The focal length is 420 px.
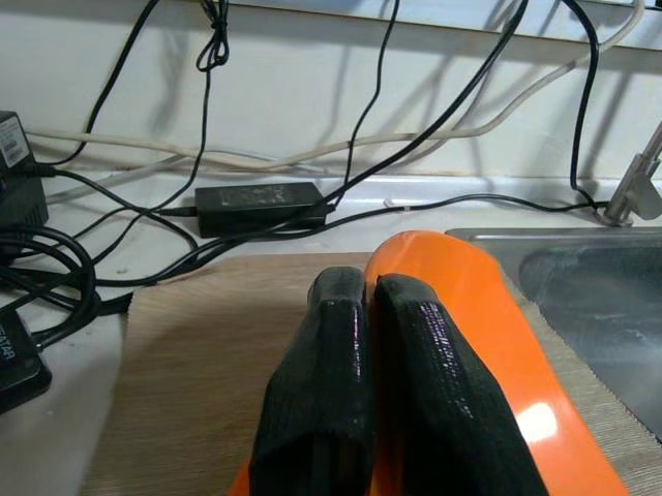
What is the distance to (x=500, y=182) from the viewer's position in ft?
1.79

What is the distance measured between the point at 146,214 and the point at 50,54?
15.9cm

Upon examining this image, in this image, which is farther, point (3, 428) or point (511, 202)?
point (511, 202)

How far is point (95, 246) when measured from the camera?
0.38 m

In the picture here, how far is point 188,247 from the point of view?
15.43 inches

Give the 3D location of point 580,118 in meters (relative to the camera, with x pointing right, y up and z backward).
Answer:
(0.244, 0.131, -0.416)

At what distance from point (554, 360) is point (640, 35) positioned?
37.1cm

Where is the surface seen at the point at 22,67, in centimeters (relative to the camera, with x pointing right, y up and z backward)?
(-27.7, 16.1, -36.8)

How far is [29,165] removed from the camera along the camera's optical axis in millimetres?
369

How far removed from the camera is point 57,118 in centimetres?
39.2

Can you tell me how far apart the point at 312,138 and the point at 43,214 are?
272mm

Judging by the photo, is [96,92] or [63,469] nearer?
[63,469]

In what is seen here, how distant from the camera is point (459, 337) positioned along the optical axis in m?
0.07

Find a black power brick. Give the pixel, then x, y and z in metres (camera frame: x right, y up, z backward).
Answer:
(259, 206), at (-0.077, 0.043, -0.422)

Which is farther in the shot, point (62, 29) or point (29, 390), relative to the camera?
point (62, 29)

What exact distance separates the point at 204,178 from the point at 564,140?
1.474 ft

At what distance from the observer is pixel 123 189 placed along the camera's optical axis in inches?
16.61

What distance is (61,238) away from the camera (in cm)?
28.6
